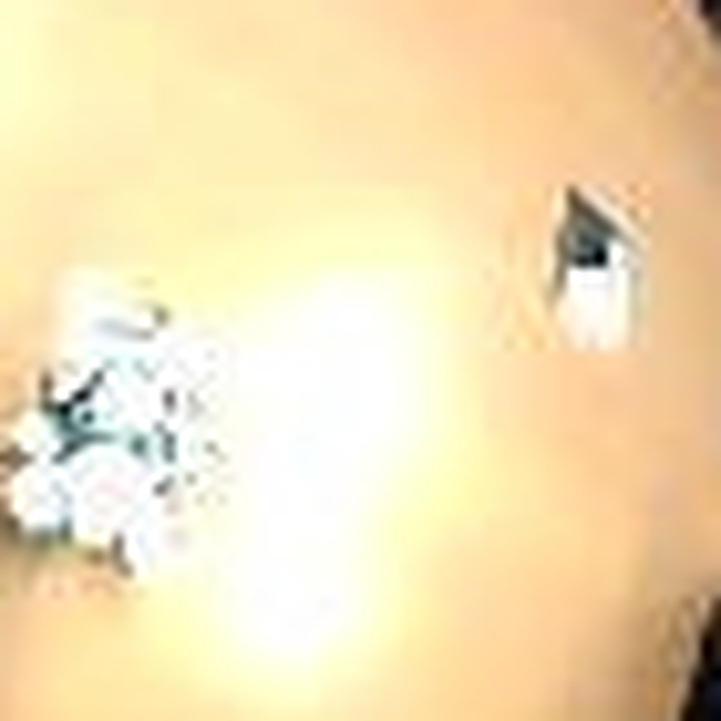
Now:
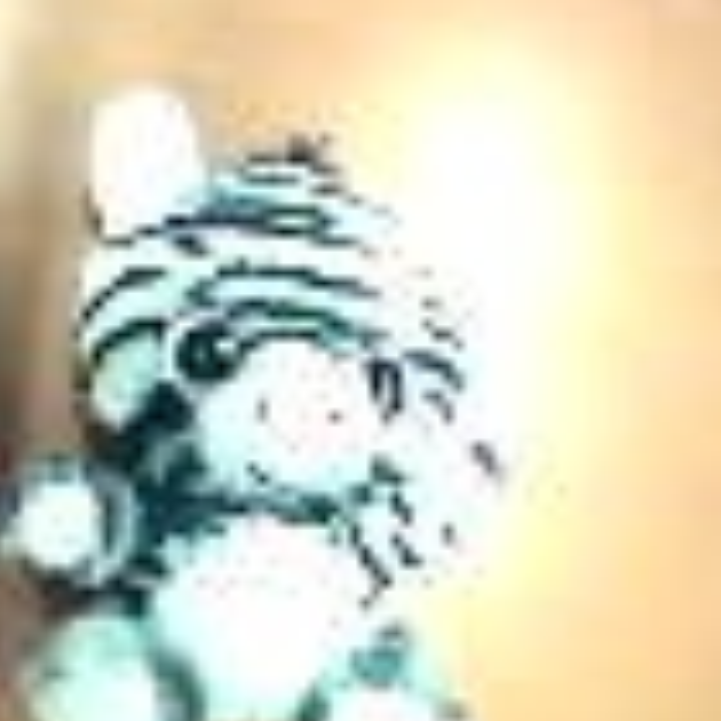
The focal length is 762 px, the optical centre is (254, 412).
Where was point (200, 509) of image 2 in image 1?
[89, 437]
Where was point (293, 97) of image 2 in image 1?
[157, 281]
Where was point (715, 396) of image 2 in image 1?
[381, 475]
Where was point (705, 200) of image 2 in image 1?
[388, 365]
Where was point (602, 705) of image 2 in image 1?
[290, 638]
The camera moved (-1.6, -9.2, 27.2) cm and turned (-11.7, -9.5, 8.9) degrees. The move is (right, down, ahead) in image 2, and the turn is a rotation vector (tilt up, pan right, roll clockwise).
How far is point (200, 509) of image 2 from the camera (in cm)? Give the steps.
Match in image 1: (89, 437)
Lens distortion: small
Without the rotation = (89, 437) rotated by (11.7, 9.5, -8.9) degrees = (210, 297)
Shift in y = 297 - 509 = -212 px
Pixels from centre = 297 - 412 = -115 px
Depth = (focal length * move down - pixels from centre * move ahead) / shift = (762 * (-9.2) - (-115) * 27.2) / (-212) = (-7010.4 - (-3128)) / (-212) = -3882.4 / (-212) = 18.3 cm
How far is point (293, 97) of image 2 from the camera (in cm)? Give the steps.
Match in image 1: (157, 281)
Lens distortion: too large to triangulate
Depth ≈ 23.5 cm
